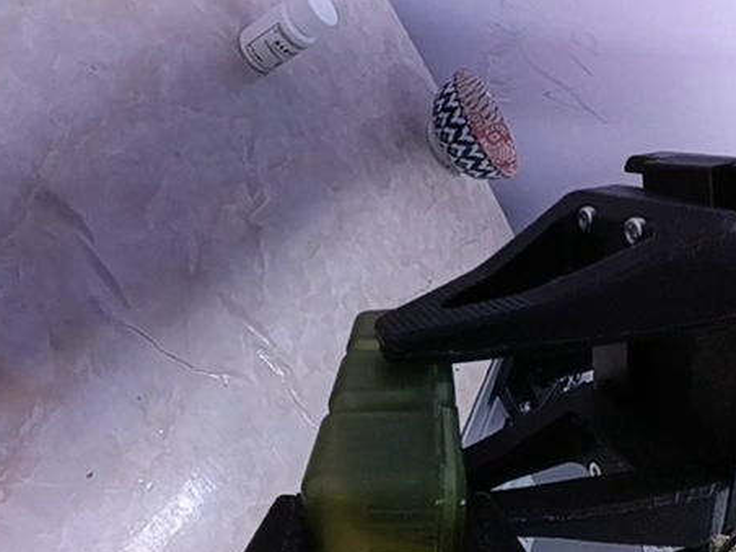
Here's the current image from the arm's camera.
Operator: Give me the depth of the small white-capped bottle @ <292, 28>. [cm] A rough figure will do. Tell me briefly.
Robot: The small white-capped bottle @ <292, 28> is at a depth of 33 centimetres.
